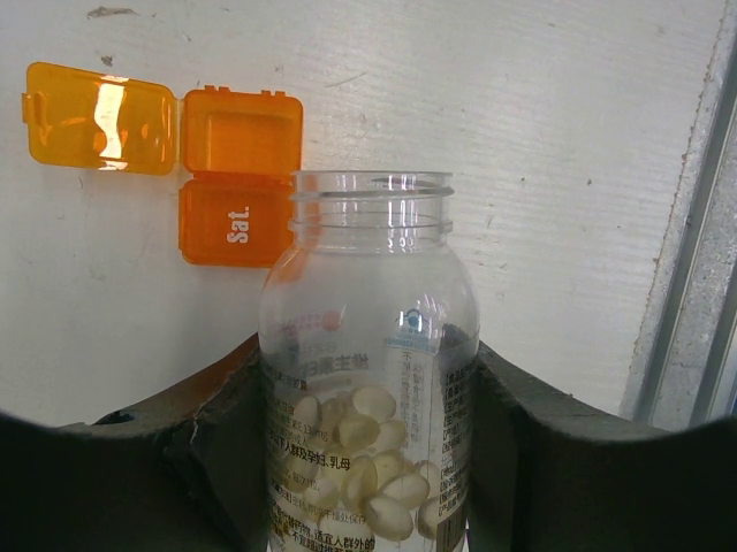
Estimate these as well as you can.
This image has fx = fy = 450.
[request] Looking at this photo, would you say the metal rail near column 692, row 288 is nearer to the camera than the small translucent orange container near column 236, row 173?
a: No
b: Yes
[reply] a: No
[request] Pixel column 321, row 97 is how far from the camera?
a: 9.2 centimeters
b: 17.0 centimeters
c: 5.0 centimeters
d: 31.4 centimeters
[reply] b: 17.0 centimeters
[request] Depth check: is pixel column 697, row 83 in front of pixel column 362, row 239 from the camera's point of view?
a: Yes
b: No
[reply] b: No
[request] Compare the depth of pixel column 323, row 158 and pixel column 206, row 161. Which is farther?
a: pixel column 206, row 161
b: pixel column 323, row 158
[reply] b: pixel column 323, row 158
[request] Where along the depth axis is pixel column 256, row 165, counting from the camera?
a: 29.8 centimeters
b: 118.4 centimeters
c: 15.0 centimeters
d: 59.4 centimeters
[reply] c: 15.0 centimeters
